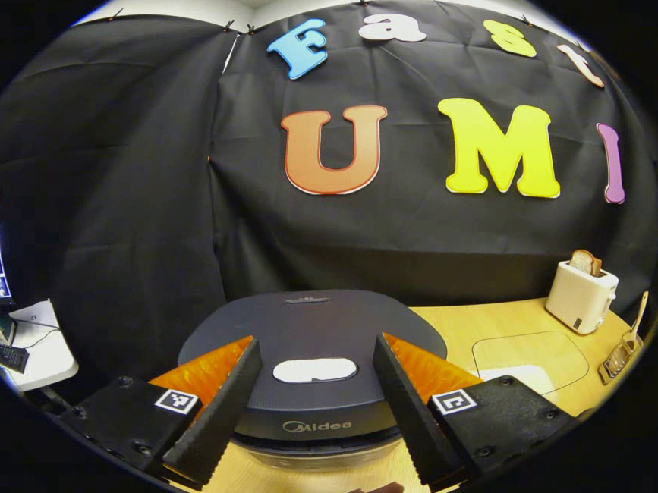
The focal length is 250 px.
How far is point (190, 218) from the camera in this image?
0.67 m

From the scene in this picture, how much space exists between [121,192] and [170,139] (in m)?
0.25

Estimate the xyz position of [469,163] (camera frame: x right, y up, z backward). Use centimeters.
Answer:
(33.6, 22.2, -47.2)

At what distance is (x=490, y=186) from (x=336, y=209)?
39.5 centimetres

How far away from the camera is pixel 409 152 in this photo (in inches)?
20.76

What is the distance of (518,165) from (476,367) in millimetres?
511

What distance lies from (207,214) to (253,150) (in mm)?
281

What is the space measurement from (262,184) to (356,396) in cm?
64.3

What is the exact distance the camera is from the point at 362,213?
1.916 feet

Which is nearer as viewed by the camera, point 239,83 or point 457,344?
point 457,344

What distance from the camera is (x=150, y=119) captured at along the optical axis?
49.9 cm

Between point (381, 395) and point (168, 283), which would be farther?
point (168, 283)

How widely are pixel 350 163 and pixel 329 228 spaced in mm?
200

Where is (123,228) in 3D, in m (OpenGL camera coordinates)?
(-0.602, 0.054, -0.513)

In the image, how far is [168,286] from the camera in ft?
2.07

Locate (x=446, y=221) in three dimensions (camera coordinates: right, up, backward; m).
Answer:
(0.280, 0.067, -0.521)

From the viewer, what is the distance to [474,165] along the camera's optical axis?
46.7 cm

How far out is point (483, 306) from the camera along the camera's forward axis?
0.54 metres

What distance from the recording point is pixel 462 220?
1.664ft

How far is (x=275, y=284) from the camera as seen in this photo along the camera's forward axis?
725mm

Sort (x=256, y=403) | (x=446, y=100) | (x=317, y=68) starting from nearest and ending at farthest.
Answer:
1. (x=256, y=403)
2. (x=446, y=100)
3. (x=317, y=68)

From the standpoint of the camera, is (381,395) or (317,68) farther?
(317,68)

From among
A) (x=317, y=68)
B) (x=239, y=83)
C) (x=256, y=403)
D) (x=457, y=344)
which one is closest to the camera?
(x=256, y=403)
